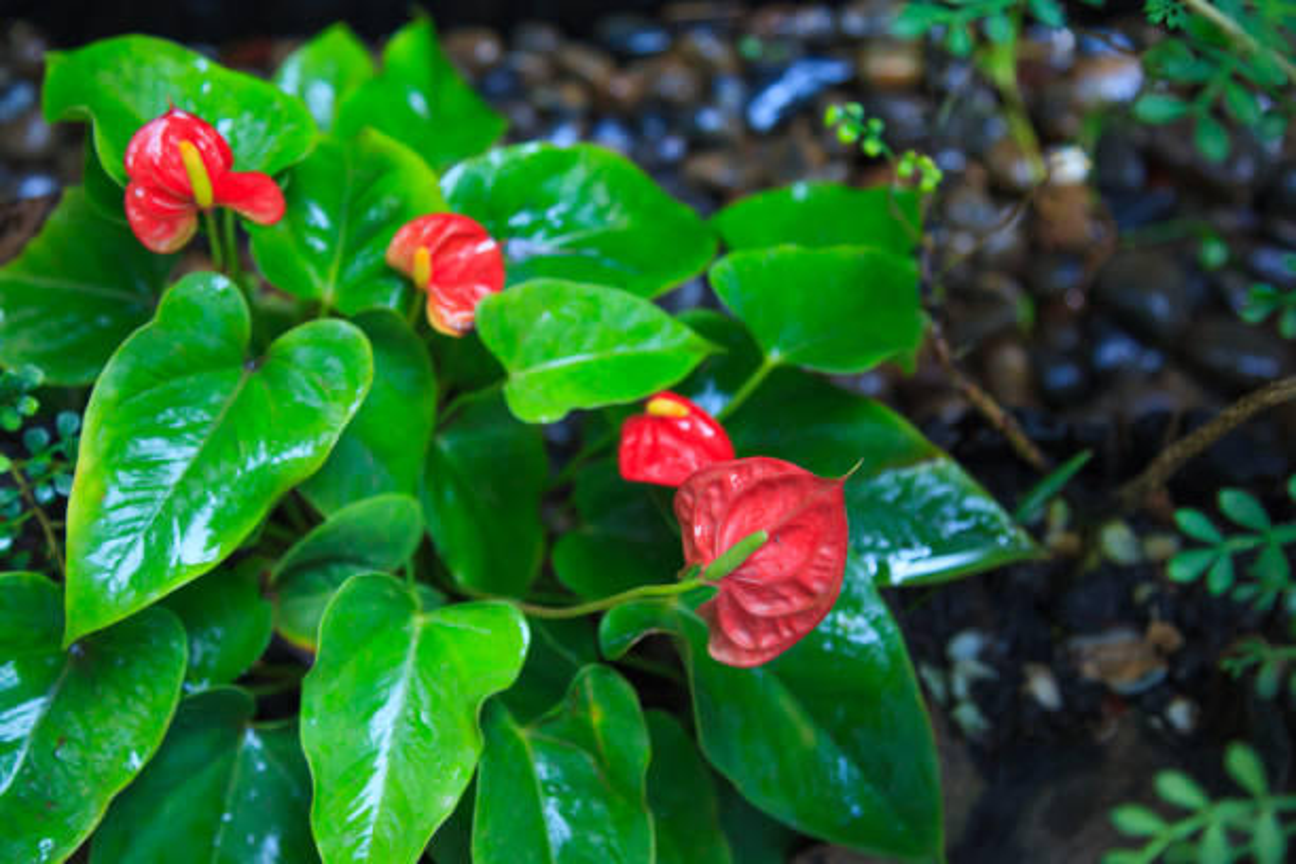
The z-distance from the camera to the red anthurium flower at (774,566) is 57.1 centimetres.
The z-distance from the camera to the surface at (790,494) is 57.4 centimetres.
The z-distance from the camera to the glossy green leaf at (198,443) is 62.7 centimetres.
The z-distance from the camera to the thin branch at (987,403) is 78.6 centimetres.
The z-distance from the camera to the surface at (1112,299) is 103.2 centimetres.
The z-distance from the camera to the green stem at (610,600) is 64.4 centimetres.
